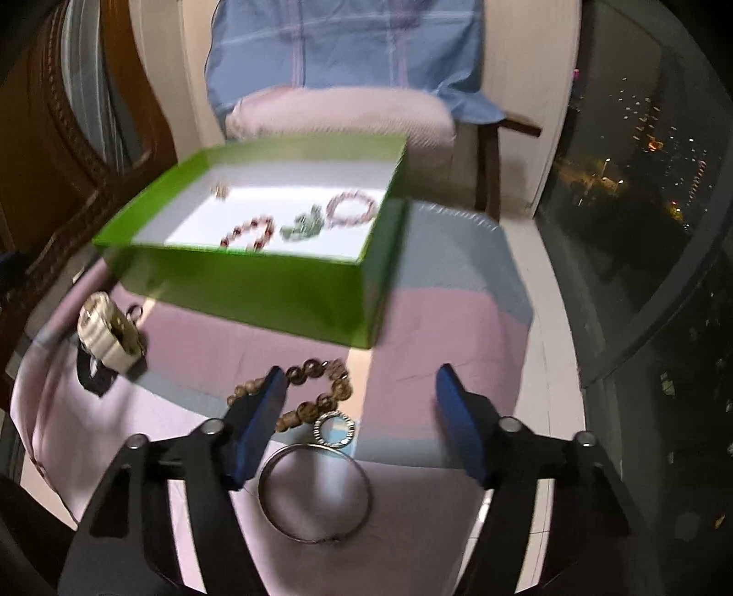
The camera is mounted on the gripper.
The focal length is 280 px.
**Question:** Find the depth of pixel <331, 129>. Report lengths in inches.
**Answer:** 11.9 inches

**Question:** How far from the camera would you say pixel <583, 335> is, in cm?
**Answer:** 60.9 centimeters

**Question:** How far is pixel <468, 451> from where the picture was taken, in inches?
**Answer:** 3.0 inches

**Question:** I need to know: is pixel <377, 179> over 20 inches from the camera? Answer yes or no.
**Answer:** no

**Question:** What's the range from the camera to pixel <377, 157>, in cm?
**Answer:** 27.2 centimeters

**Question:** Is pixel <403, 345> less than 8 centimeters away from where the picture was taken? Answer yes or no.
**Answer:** no

